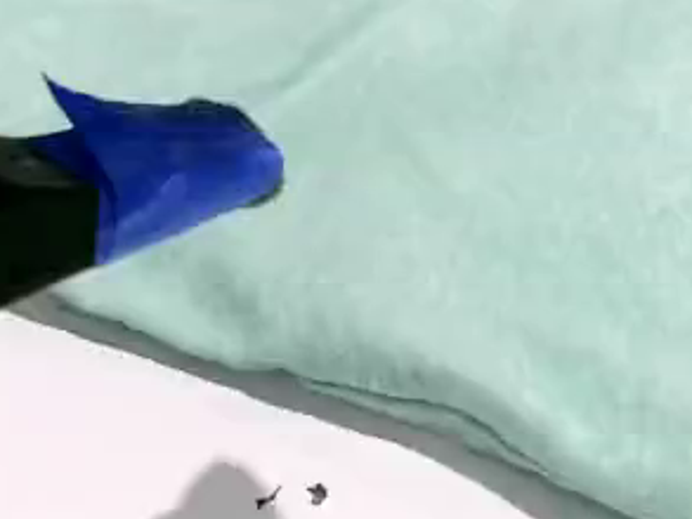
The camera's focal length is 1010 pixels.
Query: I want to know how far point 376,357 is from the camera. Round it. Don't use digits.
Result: sixteen centimetres
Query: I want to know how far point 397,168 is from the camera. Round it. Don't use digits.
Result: nineteen centimetres
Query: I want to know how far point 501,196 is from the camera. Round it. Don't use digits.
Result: nineteen centimetres
